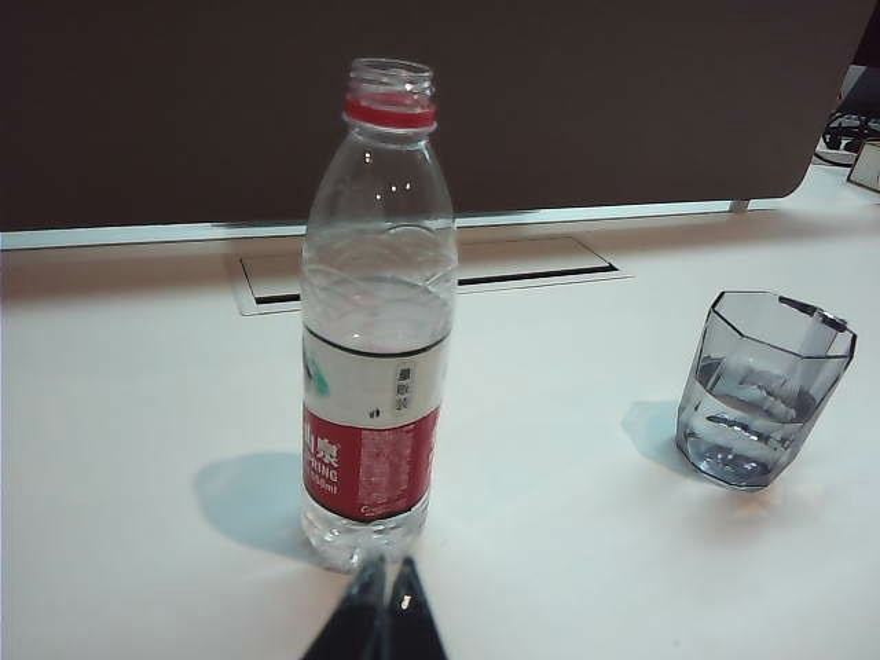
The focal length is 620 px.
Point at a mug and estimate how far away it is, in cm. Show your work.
Position in the image: (759, 389)
Opposite edges: (732, 486), (791, 298)
Apparent span = sqrt((791 - 732)**2 + (486 - 298)**2) = 197 px
True span ~ 12.3 cm
Depth = focal length * true span / apparent span = 620 * 12.3 / 197 = 38.7 cm
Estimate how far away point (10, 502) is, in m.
0.32
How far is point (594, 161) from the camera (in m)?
0.74
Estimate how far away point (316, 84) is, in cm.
56.6
